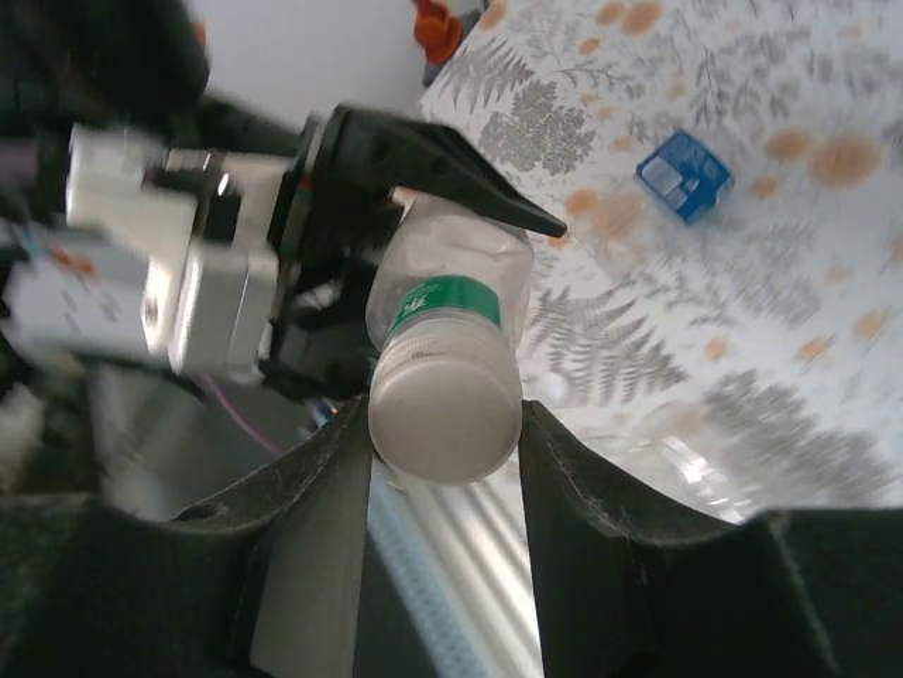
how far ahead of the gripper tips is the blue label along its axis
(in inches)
Close to 10.9 inches.
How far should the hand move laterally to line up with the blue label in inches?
Maybe 6.8 inches right.
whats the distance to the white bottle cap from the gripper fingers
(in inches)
About 0.6 inches from the white bottle cap.
